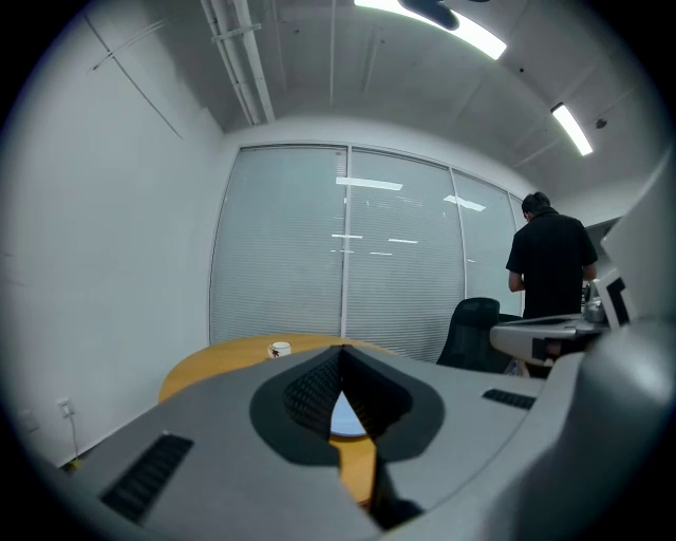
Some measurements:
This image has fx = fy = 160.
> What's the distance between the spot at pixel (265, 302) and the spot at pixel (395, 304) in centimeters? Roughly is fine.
It's about 89 centimetres.
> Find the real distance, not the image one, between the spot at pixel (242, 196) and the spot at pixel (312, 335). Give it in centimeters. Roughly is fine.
Approximately 115 centimetres.
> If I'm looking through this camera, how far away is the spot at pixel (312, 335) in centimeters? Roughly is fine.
Depth: 99 centimetres.
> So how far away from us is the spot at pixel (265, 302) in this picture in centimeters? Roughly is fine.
The depth is 101 centimetres.
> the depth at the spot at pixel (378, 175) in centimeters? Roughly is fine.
Approximately 112 centimetres.
